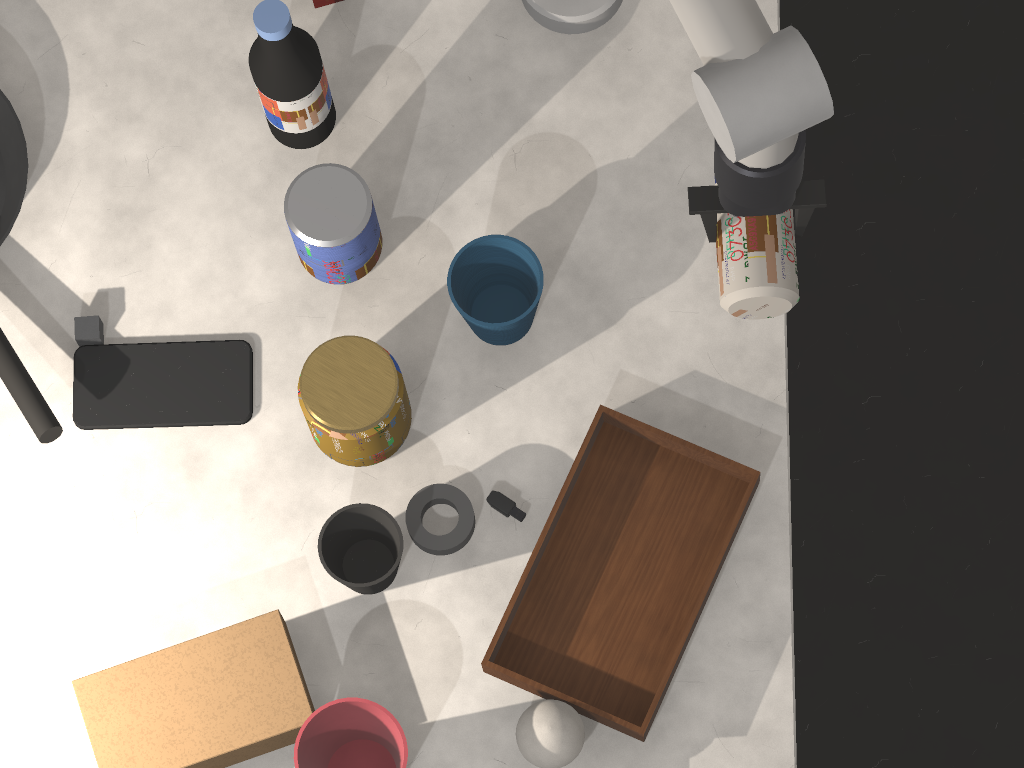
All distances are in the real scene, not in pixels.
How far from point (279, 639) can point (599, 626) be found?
0.267 m

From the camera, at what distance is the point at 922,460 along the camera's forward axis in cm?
352.7

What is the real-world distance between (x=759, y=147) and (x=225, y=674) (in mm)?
682

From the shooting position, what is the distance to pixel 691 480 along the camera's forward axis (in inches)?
110.83

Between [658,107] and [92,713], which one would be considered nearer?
[92,713]

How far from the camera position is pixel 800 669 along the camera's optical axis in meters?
3.471

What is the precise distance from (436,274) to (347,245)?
0.120 m

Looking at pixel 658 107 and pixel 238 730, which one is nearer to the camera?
pixel 238 730

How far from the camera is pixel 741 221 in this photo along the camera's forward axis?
260.5cm

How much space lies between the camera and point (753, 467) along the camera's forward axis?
2819 millimetres

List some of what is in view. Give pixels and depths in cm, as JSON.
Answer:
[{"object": "cup", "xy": [496, 287], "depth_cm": 286.9}, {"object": "plug", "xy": [505, 505], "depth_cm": 280.7}]

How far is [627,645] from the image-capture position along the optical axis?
277.9cm

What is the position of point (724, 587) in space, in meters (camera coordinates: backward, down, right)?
(-2.791, 0.170, 0.177)

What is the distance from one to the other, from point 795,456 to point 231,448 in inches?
34.43

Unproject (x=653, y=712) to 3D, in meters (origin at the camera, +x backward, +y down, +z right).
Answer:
(-2.729, 0.268, 0.115)

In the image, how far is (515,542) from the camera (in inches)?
110.65

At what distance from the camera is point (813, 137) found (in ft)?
11.916
